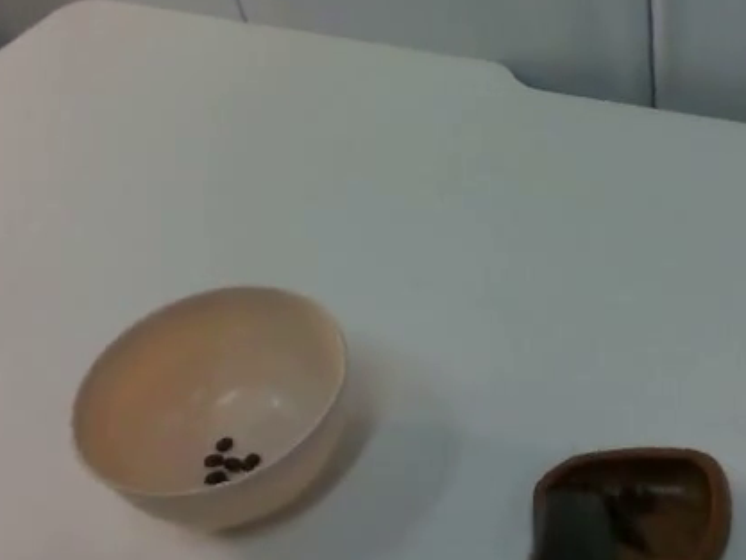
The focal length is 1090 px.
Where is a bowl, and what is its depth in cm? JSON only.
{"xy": [213, 401], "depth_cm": 63.7}
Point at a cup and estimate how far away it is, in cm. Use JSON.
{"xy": [677, 516], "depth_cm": 53.9}
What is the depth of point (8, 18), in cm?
119.4
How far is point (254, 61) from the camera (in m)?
0.964
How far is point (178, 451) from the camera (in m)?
0.613
